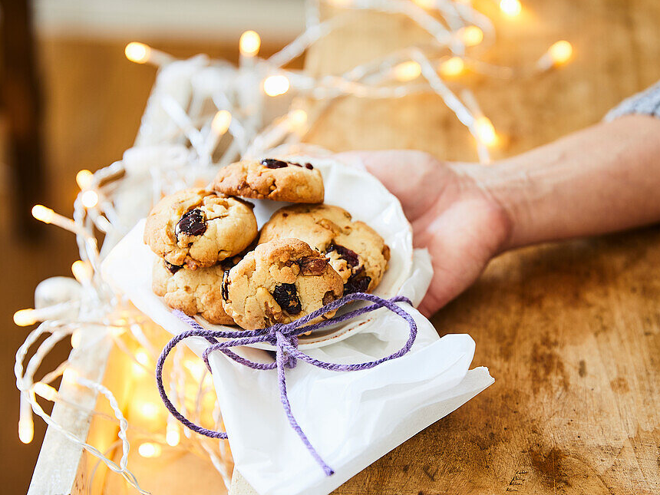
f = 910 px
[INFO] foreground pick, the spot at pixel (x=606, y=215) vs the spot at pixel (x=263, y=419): The spot at pixel (x=263, y=419).
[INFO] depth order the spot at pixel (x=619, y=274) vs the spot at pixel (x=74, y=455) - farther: The spot at pixel (x=619, y=274).
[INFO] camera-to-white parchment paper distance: 49.5 centimetres.
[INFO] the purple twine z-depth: 49.2 centimetres.
